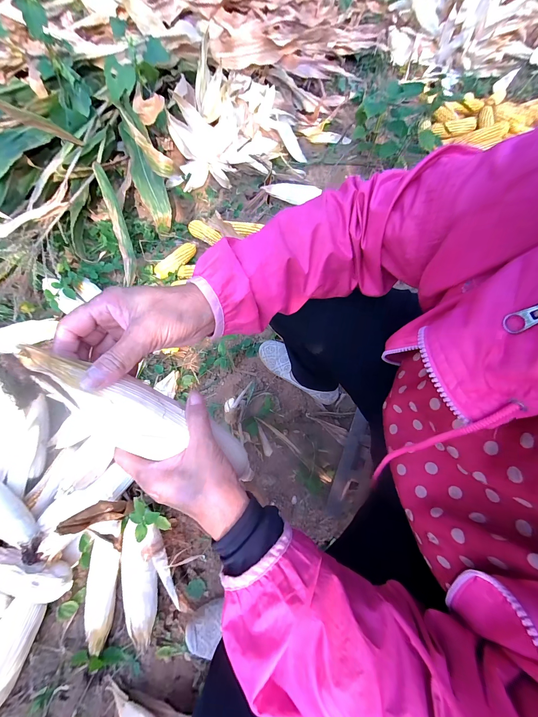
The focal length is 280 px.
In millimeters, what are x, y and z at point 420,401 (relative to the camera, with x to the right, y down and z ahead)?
(127, 36, 231)

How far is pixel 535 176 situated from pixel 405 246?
95 mm

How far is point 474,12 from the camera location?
4.422 ft

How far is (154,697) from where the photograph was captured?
1.620 ft

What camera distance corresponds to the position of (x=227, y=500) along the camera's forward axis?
0.763 ft

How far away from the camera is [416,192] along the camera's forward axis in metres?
0.237

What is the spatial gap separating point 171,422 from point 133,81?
125.8 cm

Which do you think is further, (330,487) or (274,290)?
(330,487)

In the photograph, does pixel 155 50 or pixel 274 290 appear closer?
pixel 274 290

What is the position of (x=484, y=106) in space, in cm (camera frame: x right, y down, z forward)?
(88.8, -103.9, 114.1)

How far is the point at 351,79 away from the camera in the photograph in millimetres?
1344

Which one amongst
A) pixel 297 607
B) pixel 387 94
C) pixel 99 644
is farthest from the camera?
pixel 387 94

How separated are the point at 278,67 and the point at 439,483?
1602 mm

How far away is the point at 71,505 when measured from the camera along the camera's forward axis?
55.0 cm

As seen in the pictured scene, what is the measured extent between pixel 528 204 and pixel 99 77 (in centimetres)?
148.3

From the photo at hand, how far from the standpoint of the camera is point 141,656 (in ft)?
1.680

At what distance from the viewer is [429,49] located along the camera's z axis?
141.9cm

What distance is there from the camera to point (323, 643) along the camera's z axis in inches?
7.72

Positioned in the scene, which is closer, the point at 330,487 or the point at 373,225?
the point at 373,225

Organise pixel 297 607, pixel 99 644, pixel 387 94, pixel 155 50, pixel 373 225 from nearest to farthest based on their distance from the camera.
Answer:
pixel 297 607, pixel 373 225, pixel 99 644, pixel 155 50, pixel 387 94

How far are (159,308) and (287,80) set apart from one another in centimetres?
154.6

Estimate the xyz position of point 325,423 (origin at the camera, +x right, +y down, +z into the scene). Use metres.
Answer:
(0.141, 0.161, 0.692)
